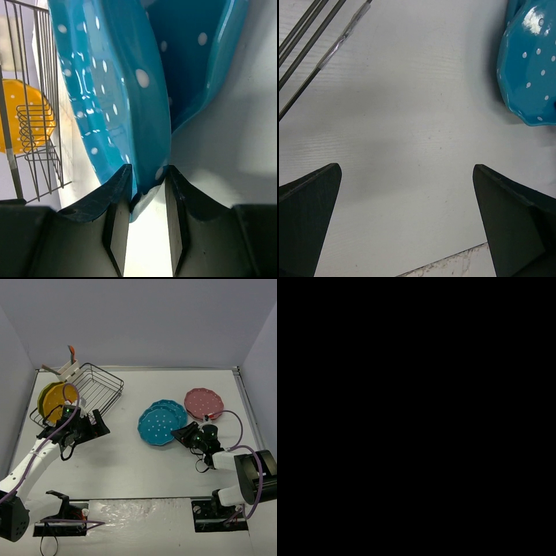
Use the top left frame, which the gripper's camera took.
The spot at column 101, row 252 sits 62 millimetres from the camera.
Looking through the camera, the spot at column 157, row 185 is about 127 millimetres away.
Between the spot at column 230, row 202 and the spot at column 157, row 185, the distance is 48 millimetres.
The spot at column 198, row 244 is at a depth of 54 millimetres.
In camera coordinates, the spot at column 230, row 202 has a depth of 136 millimetres.
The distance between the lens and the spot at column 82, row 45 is 217 millimetres.
